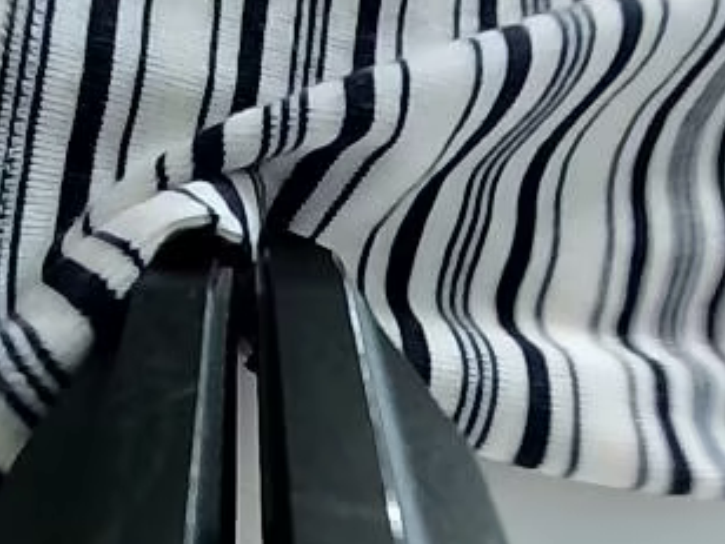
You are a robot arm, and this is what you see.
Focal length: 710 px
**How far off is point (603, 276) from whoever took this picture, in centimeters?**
13.2 cm.

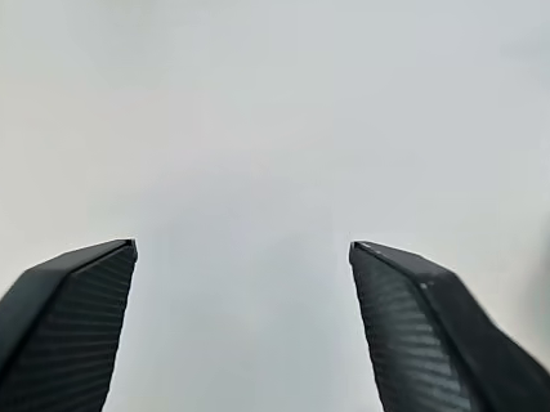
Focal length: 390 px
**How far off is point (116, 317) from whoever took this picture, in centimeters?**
8.3 cm.

